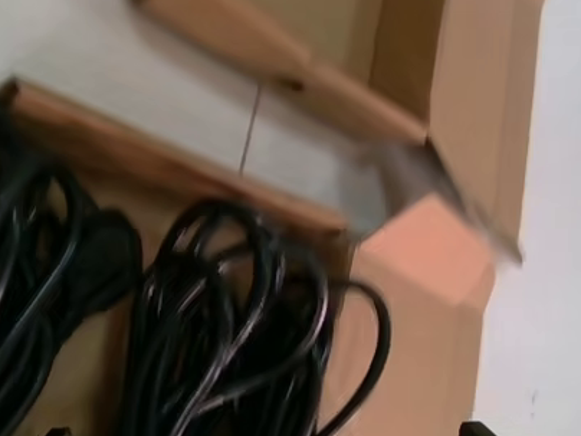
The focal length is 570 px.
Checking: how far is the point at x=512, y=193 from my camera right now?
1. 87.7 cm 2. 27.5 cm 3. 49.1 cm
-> 3.
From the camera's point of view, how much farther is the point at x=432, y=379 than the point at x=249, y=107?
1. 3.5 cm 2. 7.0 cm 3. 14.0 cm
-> 2.
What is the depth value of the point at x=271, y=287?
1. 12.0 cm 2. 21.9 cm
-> 2.
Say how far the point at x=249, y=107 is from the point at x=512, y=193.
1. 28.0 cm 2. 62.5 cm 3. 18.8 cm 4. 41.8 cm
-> 1.
